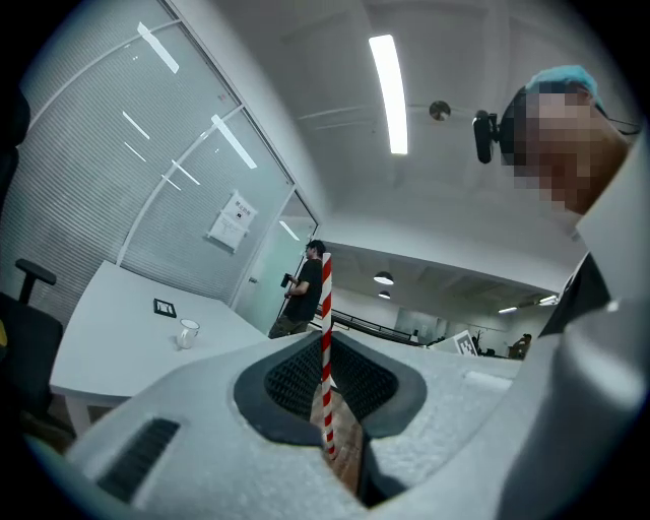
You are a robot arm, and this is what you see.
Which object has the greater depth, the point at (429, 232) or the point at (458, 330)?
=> the point at (458, 330)
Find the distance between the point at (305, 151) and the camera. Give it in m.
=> 1.89m
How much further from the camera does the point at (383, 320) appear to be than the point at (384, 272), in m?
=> 2.43m
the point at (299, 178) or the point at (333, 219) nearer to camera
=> the point at (299, 178)
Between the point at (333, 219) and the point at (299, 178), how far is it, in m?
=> 1.13m
